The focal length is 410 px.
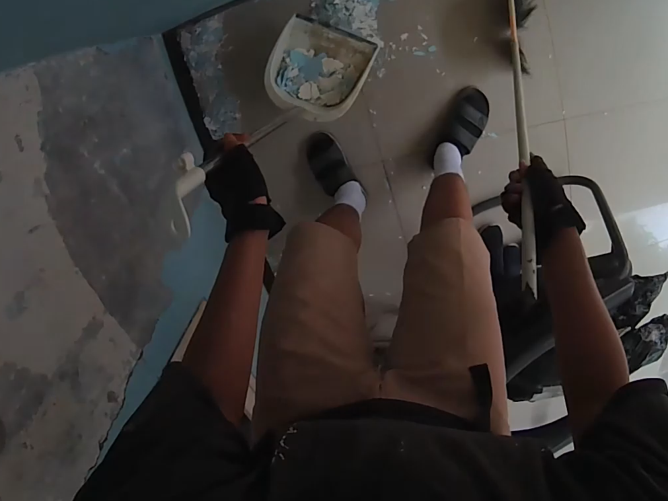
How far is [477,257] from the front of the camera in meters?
0.684

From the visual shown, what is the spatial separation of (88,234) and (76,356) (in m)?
0.243

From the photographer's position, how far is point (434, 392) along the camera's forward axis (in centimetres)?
49.2

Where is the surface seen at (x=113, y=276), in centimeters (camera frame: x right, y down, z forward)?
(-45.8, 6.5, 75.9)

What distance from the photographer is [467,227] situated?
0.734 meters

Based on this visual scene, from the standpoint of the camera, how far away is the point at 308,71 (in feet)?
3.291

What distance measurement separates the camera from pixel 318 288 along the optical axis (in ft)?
2.125

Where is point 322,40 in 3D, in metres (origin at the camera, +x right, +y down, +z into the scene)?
(-0.039, -0.548, 0.970)

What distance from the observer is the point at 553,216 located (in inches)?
19.73

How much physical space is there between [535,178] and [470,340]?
25.9cm

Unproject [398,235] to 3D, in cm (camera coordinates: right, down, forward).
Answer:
(21.5, -4.8, 135.2)

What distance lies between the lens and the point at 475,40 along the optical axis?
3.254 ft

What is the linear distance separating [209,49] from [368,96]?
518mm

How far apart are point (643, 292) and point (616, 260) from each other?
107mm

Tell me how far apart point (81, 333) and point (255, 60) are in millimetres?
890

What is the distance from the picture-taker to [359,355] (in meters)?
0.568

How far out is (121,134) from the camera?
0.820m
